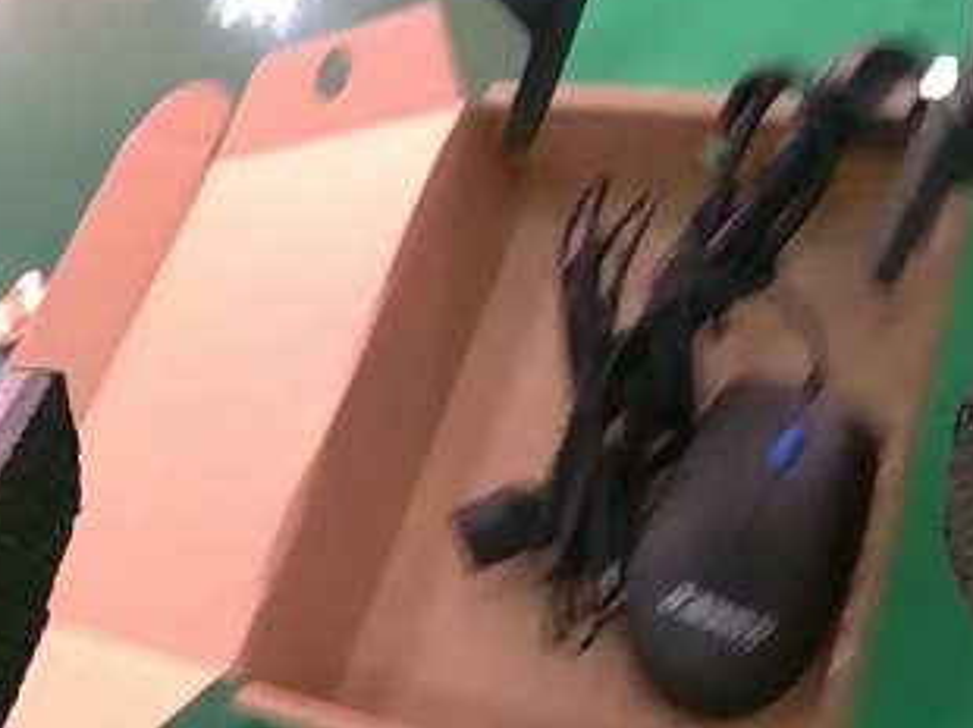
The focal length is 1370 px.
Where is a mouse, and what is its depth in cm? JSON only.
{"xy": [736, 572], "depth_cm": 38.9}
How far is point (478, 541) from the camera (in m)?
0.444
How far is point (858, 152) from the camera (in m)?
0.433
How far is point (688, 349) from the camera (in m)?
0.428
